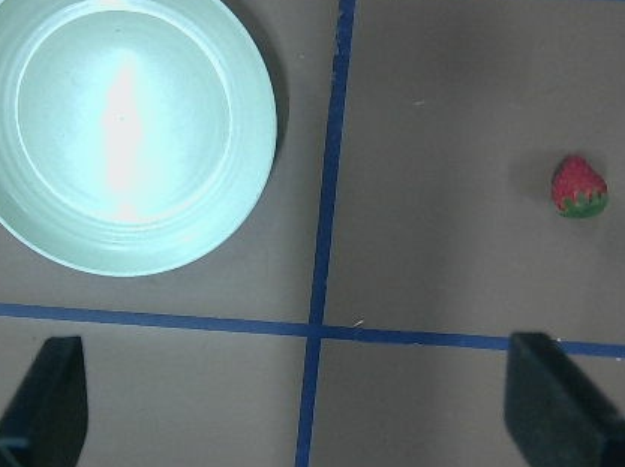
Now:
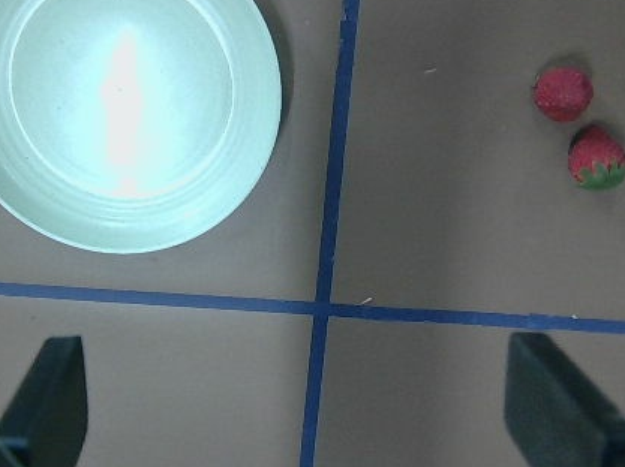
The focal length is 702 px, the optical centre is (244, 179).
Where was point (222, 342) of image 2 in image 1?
[218, 362]
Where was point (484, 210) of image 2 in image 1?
[472, 236]
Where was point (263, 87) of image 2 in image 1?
[259, 118]
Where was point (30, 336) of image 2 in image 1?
[32, 355]
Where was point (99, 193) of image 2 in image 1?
[101, 218]
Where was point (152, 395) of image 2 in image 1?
[149, 415]
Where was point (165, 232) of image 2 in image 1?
[164, 256]
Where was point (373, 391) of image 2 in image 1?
[365, 411]
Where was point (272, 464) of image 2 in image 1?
out of view
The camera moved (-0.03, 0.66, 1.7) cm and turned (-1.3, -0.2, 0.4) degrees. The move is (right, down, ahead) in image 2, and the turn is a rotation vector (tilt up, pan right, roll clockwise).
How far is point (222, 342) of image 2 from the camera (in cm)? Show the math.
Same point in image 1: (218, 362)
Lens distortion: small
Without the rotation = (218, 362) rotated by (1.3, 0.2, -0.4) degrees = (222, 345)
Shift in y = 345 - 342 = 3 px, too small to triangulate
Depth ≈ 48.6 cm
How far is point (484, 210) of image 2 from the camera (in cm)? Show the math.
Same point in image 1: (472, 236)
Lens distortion: small
Without the rotation = (472, 236) rotated by (1.3, 0.2, -0.4) degrees = (475, 218)
Shift in x = 475 - 484 = -9 px, too small to triangulate
Depth ≈ 44.8 cm
